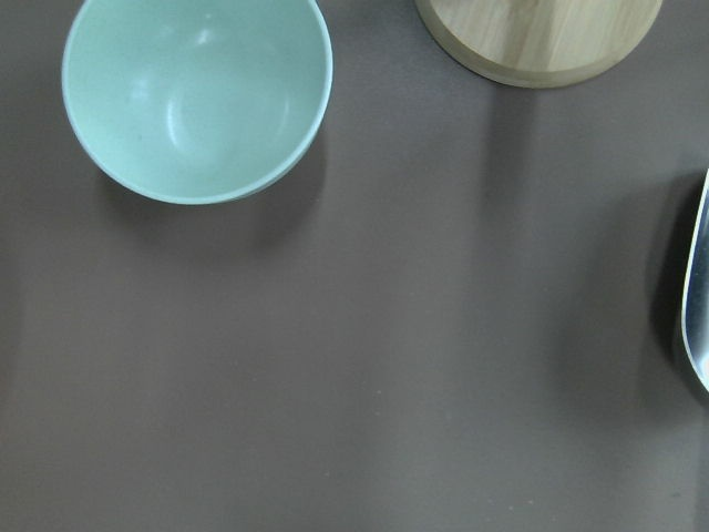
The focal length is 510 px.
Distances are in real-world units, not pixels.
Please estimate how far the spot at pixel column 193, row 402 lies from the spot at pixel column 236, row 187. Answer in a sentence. My estimate is 129 mm.
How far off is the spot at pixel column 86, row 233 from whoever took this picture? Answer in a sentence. It's about 306 mm away.
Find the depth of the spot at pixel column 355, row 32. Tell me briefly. About 309 mm.
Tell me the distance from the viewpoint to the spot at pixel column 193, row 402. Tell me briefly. 296 mm from the camera.
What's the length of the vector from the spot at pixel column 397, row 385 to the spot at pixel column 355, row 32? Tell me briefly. Roughly 211 mm.
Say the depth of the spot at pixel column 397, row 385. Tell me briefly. 292 mm from the camera.
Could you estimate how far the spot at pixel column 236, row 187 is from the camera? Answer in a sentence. The spot at pixel column 236, row 187 sits about 257 mm away.
